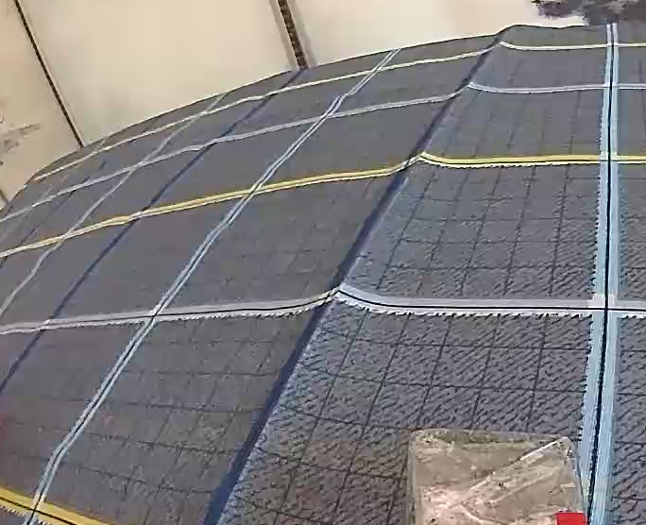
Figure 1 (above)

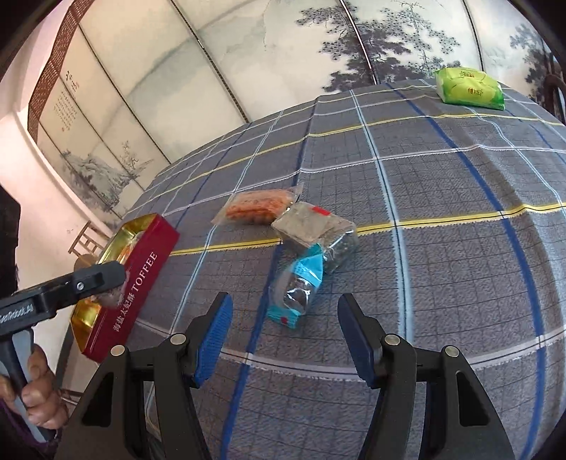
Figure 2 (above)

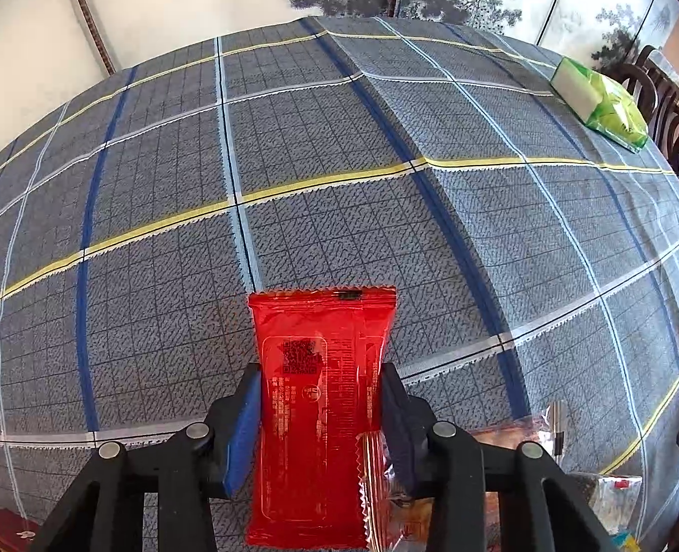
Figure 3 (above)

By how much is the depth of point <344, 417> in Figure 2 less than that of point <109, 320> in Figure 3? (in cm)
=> 3.6
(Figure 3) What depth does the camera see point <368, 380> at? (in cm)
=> 11.0
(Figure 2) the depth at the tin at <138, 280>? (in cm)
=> 23.9
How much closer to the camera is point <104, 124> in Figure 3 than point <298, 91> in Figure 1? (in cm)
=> 34.4
